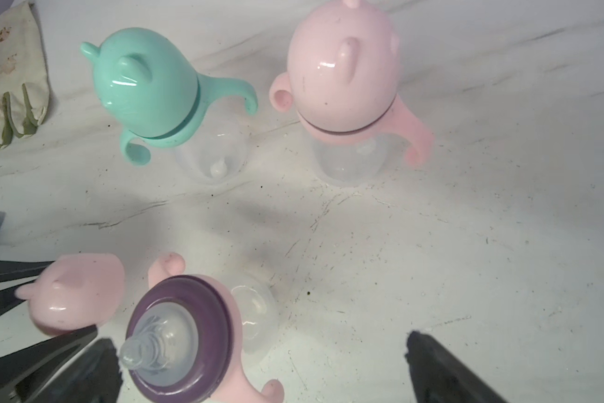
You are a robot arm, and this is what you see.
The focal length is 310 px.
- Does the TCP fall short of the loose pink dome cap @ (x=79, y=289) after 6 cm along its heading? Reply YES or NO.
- YES
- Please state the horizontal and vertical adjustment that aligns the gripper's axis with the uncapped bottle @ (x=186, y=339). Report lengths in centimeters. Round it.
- The sideways and vertical offset from the gripper's axis to the uncapped bottle @ (x=186, y=339) is 4 cm left and 7 cm down.
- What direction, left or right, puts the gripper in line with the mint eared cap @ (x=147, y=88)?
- It's left for the mint eared cap @ (x=147, y=88).
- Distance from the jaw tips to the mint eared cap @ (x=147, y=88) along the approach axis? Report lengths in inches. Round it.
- 6 in more.
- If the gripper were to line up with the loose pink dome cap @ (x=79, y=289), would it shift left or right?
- From what I can see, left.
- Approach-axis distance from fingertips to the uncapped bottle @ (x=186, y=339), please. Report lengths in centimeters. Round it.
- Roughly 5 cm ahead of the tips.
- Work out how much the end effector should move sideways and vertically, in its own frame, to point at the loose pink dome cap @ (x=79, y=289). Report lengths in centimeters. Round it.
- Move the gripper 15 cm left and 10 cm down.
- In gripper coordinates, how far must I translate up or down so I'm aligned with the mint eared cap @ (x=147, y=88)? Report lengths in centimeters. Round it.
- For the arm to point straight at the mint eared cap @ (x=147, y=88), its up/down shift in gripper coordinates is 4 cm up.
